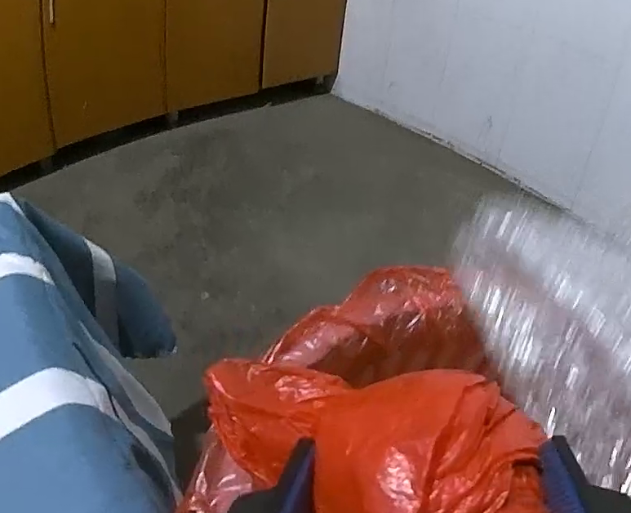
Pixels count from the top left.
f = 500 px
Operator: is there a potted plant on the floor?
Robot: no, there isn't
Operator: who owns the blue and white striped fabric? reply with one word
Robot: unknown
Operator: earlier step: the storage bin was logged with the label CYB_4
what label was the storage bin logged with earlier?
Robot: CYB_4
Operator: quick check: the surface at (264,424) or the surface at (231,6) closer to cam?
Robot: surface at (264,424)
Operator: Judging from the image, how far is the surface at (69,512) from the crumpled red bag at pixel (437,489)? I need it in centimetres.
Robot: 16.1
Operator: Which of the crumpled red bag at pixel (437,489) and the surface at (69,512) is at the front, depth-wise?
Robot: crumpled red bag at pixel (437,489)
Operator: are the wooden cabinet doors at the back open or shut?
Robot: they're shut
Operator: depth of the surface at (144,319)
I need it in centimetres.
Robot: 60.4
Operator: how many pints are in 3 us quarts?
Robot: there are 6 us pints in 3 us quarts.
